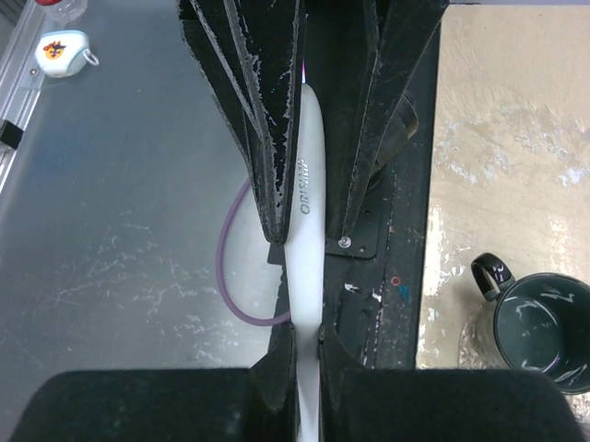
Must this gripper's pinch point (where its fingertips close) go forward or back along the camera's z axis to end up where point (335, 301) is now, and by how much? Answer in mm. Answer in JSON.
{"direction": "forward", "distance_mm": 271}

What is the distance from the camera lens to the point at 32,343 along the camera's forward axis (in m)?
0.465

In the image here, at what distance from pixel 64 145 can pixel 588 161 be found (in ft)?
2.095

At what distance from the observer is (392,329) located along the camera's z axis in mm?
405

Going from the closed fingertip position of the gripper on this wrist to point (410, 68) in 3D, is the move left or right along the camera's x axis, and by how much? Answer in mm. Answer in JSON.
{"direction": "right", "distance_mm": 24}

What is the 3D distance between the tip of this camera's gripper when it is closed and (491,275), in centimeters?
23.9

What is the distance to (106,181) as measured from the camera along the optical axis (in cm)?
51.5

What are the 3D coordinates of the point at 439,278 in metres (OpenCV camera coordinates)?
(0.150, 0.060, 0.406)

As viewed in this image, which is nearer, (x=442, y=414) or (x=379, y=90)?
(x=442, y=414)

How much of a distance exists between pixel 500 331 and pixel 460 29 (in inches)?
14.52

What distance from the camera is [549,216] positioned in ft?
1.321

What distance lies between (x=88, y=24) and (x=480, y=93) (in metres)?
0.569

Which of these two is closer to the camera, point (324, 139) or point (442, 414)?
point (442, 414)

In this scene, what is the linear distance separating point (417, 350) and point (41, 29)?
70.1 centimetres

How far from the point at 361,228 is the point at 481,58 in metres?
0.262

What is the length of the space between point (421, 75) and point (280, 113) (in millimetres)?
446

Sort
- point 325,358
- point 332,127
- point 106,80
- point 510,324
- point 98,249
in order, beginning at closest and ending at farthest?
point 325,358 < point 332,127 < point 510,324 < point 98,249 < point 106,80

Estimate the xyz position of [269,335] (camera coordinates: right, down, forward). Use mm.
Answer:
(-26, 119, 416)

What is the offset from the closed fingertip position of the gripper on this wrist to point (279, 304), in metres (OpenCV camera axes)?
(-0.021, 0.050, 0.277)

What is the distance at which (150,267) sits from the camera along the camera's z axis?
465 millimetres

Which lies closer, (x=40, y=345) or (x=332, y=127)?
(x=332, y=127)

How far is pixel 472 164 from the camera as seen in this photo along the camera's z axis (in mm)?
437

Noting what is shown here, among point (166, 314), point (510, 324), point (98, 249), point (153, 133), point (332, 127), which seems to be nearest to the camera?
point (332, 127)

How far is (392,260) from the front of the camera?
428mm

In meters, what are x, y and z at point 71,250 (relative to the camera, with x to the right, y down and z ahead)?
(-0.269, 0.035, 0.494)

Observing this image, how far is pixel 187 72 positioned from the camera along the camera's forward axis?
546 millimetres

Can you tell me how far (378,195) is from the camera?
0.444 meters
